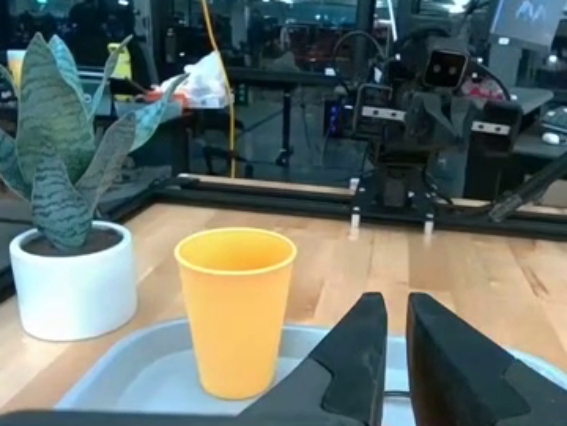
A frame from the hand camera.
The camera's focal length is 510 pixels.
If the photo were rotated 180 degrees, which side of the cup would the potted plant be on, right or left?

right

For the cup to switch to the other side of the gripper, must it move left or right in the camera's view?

right

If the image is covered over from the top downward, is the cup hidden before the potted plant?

no

